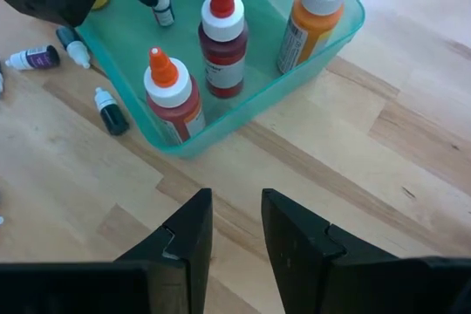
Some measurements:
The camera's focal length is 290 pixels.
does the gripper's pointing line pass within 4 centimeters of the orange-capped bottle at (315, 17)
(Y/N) N.
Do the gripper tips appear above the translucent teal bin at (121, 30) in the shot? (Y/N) N.
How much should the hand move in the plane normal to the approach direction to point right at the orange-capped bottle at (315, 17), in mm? Right: 57 millimeters; up: 76 millimeters.
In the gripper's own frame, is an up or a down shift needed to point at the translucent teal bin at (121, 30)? Up.
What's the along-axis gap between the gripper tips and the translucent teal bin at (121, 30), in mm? ~220 millimeters.
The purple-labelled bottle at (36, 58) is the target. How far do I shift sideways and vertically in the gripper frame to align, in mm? Left: 181 millimeters; up: 49 millimeters.
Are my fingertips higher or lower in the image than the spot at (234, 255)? Higher.
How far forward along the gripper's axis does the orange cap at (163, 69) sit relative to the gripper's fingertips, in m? ~0.066 meters.
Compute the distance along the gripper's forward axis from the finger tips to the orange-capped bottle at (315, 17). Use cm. ~11.9 centimeters.
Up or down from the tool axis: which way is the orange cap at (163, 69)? Up.
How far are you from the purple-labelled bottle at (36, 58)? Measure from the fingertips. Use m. ~0.265 meters.
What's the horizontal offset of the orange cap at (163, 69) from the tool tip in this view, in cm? Left: 3.9 centimeters.
